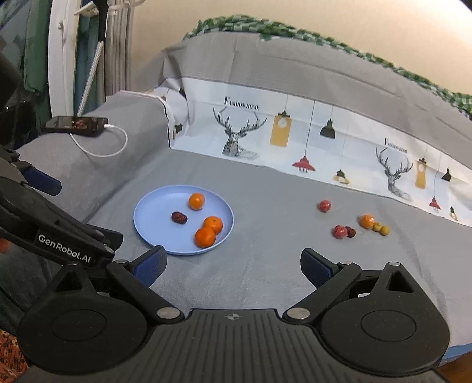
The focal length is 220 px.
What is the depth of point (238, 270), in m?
0.369
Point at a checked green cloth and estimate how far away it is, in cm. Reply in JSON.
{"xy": [238, 23], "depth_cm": 68.8}
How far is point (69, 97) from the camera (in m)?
0.814
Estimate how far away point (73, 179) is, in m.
0.331
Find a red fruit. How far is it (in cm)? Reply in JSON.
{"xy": [325, 205], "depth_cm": 53.2}
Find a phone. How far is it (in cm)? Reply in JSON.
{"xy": [89, 127], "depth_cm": 37.8}
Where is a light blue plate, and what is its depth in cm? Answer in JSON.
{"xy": [155, 225], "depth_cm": 41.6}
